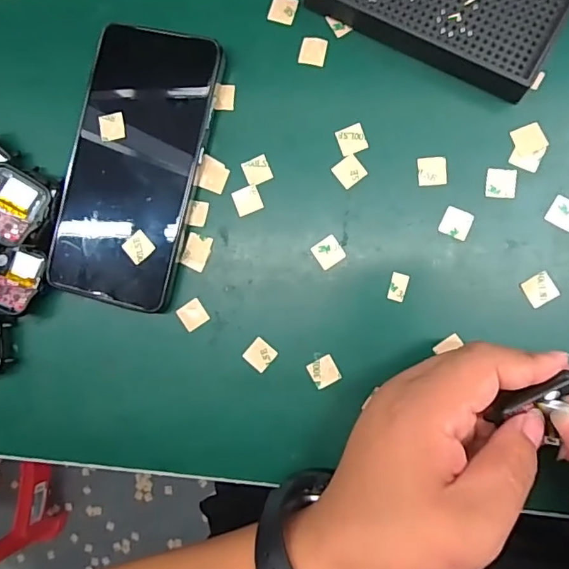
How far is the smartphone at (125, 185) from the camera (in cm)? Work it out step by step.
Edge pixels: (167, 30), (101, 301)
Real size across the line of sight: about 16.7 cm
Size in the image = sqrt((167 - 101)^2 + (301 - 30)^2) = 279 px
Focal length: about 500 px
Depth = focal length * real size / size in the image = 500 * 16.7 / 279 = 29.9 cm
